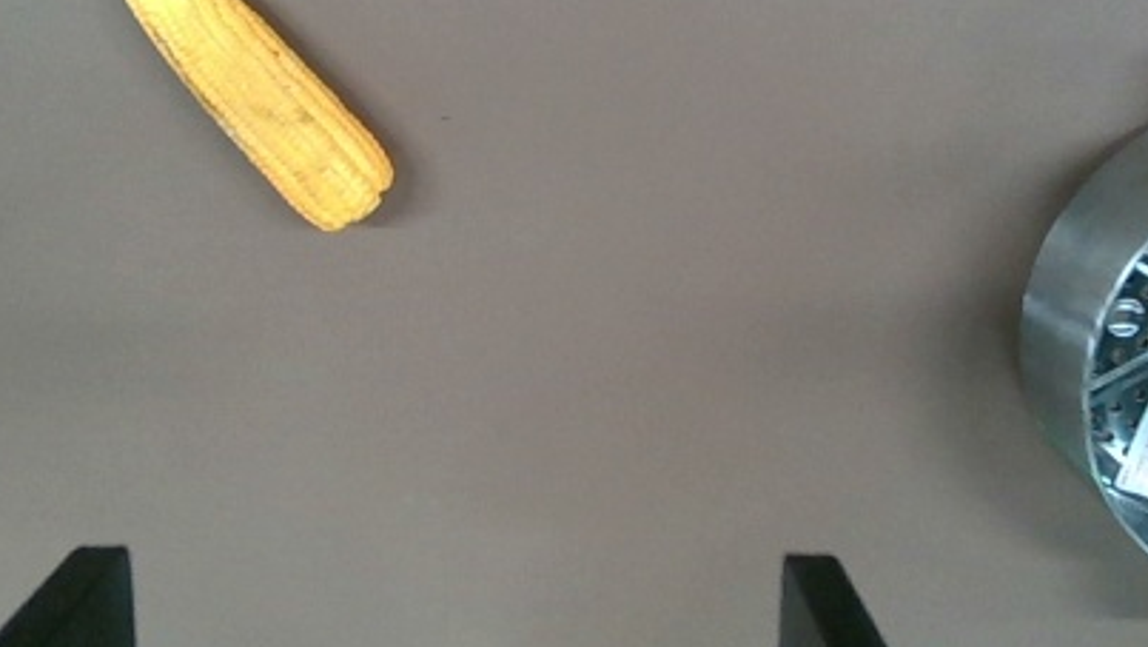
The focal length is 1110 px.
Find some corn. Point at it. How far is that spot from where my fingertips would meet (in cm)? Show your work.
Where the fingertips would meet: pixel (467, 580), depth ~ 16.4 cm
Corn: pixel (263, 95), depth ~ 50.5 cm
Ahead = object depth - fingertip depth = 50.5 - 16.4 = 34.1 cm
Right of the fingertips ~ -11.6 cm
Down from the fingertips ~ -9.8 cm
Total distance = sqrt(ahead**2 + right**2 + down**2) = sqrt(34.1**2 + (-11.6)**2 + (-9.8)**2) = 37.3 cm
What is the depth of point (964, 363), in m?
0.573
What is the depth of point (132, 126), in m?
0.556
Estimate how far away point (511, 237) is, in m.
0.563
